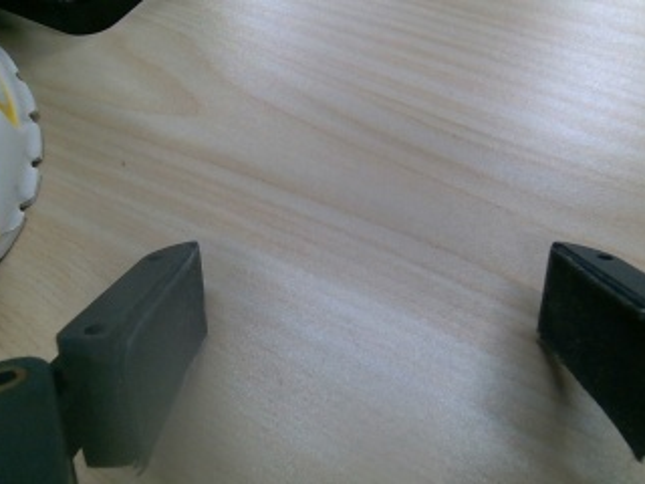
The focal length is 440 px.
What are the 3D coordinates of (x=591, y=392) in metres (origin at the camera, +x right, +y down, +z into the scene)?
(0.048, 0.027, 0.076)

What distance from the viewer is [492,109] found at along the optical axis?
0.136 meters

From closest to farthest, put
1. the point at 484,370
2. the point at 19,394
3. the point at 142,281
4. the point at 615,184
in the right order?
the point at 19,394
the point at 142,281
the point at 484,370
the point at 615,184

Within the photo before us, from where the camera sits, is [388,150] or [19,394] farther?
[388,150]

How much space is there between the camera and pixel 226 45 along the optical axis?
0.153m

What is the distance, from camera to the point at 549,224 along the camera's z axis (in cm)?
11.6

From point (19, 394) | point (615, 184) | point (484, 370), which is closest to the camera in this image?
point (19, 394)

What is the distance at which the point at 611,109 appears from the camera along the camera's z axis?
0.442 feet

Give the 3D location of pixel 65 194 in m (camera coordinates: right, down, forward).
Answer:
(-0.073, -0.013, 0.125)

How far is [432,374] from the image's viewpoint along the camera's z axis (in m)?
0.099

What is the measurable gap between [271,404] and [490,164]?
0.292 ft

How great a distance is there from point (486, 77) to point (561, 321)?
92 millimetres

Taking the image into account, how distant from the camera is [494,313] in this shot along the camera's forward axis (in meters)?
0.105

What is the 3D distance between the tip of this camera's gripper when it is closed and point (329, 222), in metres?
0.016

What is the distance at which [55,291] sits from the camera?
11.1 centimetres

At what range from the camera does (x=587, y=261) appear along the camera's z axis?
0.256 feet

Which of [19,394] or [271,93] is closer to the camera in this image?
[19,394]

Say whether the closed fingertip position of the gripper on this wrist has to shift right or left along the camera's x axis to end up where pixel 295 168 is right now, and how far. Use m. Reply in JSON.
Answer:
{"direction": "left", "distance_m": 0.020}

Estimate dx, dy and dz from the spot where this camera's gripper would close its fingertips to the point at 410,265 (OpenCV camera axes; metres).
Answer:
(0.011, 0.000, 0.000)

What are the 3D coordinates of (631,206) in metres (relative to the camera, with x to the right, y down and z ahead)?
(0.086, -0.010, 0.118)

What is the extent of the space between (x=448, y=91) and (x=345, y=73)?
0.034 metres

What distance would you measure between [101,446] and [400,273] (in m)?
0.073

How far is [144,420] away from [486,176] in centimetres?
10.4

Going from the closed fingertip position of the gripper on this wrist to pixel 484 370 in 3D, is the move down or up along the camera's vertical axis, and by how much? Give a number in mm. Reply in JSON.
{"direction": "down", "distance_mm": 23}

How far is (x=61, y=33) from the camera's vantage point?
6.23 inches
